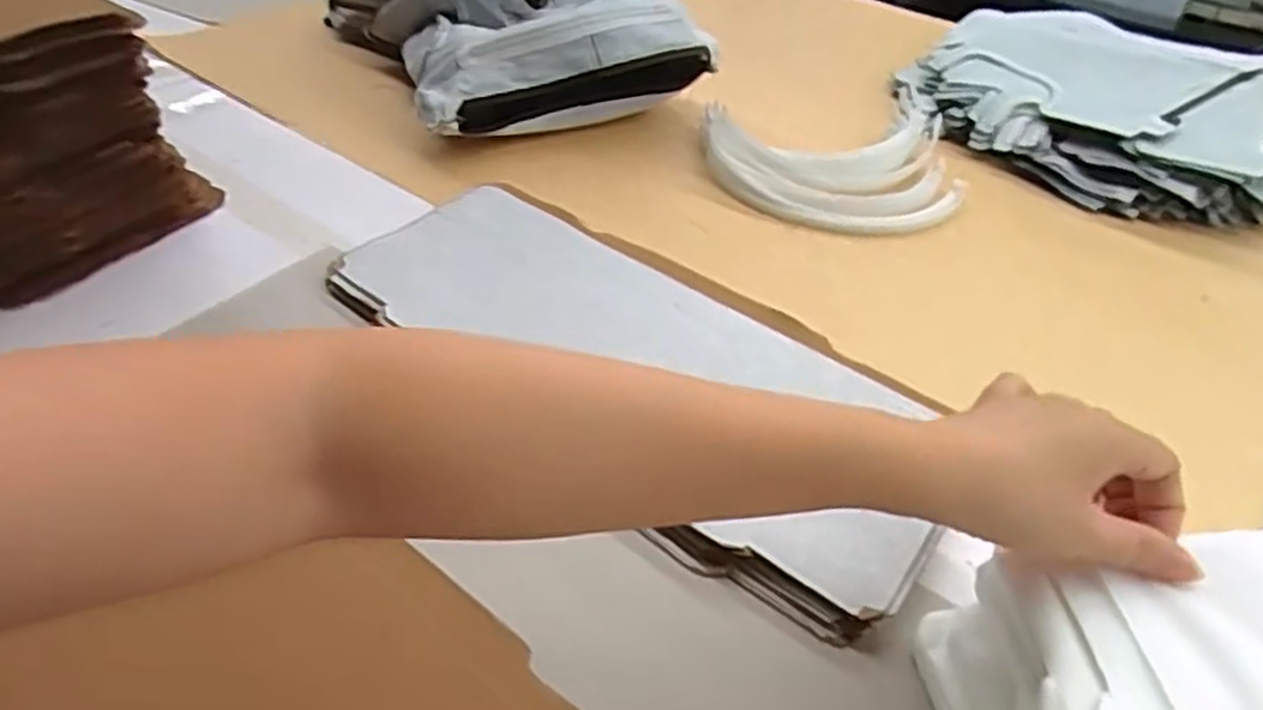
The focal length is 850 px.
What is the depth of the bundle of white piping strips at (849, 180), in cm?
78.9
